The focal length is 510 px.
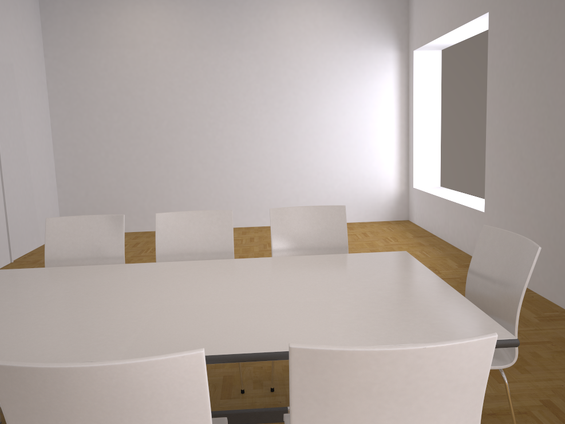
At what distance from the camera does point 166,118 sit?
7294mm

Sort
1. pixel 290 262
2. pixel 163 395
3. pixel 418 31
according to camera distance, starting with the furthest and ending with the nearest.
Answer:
pixel 418 31
pixel 290 262
pixel 163 395

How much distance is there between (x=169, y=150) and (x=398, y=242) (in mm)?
3505

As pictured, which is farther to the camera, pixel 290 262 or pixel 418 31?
pixel 418 31

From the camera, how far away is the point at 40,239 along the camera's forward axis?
6.75m

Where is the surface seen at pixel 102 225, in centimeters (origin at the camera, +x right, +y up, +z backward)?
(-110, -8, -311)

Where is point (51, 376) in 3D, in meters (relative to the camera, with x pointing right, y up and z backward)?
(-0.49, -0.35, -1.08)

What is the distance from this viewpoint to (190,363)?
1123 millimetres

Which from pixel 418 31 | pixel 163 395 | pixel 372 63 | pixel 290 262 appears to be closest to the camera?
pixel 163 395

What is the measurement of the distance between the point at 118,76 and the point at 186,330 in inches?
244

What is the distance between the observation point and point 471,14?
520 cm

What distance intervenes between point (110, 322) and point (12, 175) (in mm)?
4983

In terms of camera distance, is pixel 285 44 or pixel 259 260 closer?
pixel 259 260

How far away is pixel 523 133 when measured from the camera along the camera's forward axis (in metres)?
4.30

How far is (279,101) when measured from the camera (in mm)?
7342

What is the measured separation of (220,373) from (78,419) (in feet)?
6.28

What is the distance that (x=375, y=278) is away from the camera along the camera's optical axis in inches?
90.7

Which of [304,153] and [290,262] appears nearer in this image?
[290,262]

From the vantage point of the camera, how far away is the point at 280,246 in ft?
10.2

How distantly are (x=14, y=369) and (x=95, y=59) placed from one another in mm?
6841

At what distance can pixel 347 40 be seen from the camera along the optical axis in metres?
7.26

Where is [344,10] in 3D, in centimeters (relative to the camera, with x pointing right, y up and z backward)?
(88, 287, -719)

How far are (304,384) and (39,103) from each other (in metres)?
6.87
